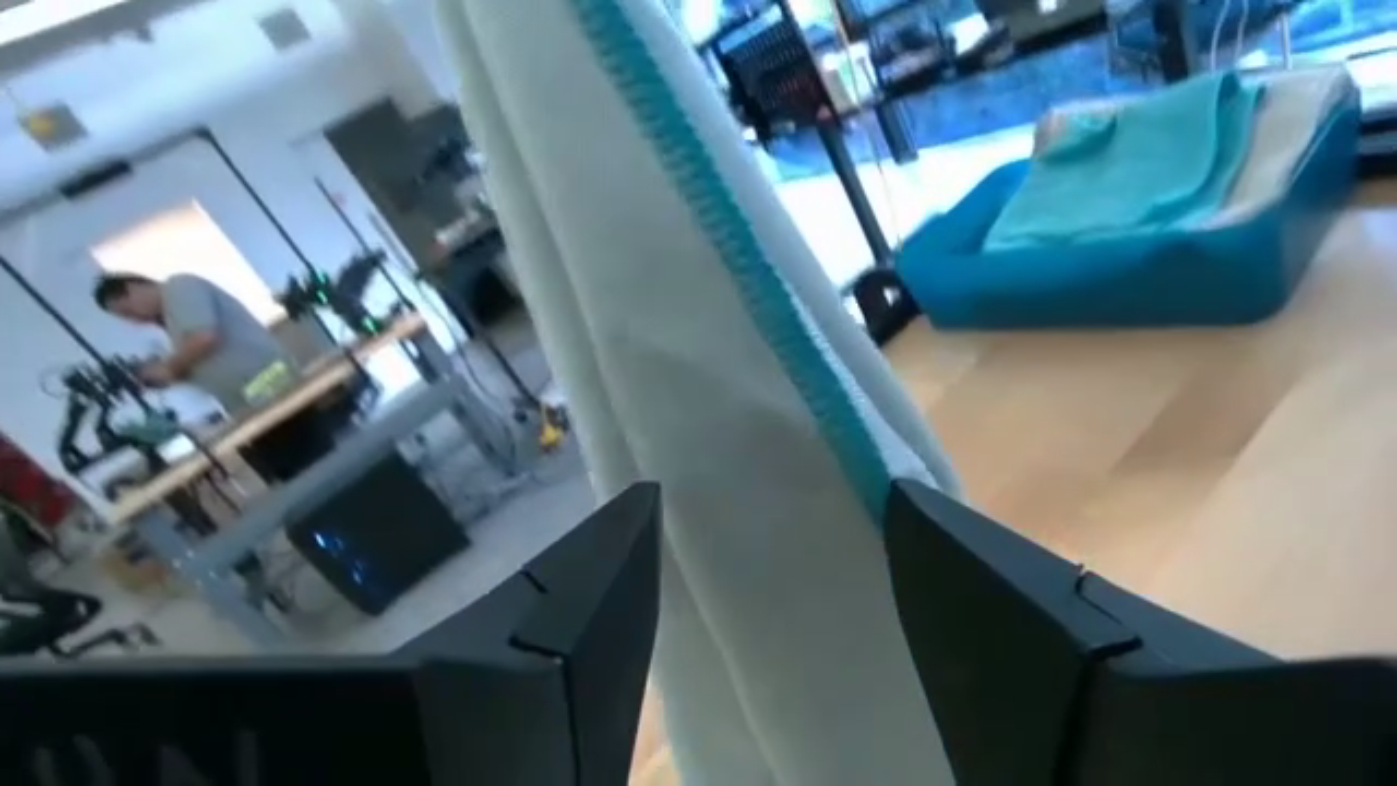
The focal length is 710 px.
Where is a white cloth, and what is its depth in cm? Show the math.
Position in the image: (762, 544)
Opposite edges: (577, 431), (868, 336)
Apparent size = √((868 - 577)² + (431 - 336)²) = 306 px
True size ≈ 5.3 cm
Distance = focal length × true size / apparent size = 710 × 5.3 / 306 = 12.3 cm
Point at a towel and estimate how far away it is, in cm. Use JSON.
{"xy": [769, 590], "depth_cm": 11.6}
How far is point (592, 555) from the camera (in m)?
0.080
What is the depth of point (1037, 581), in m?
0.071
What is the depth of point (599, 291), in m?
0.113
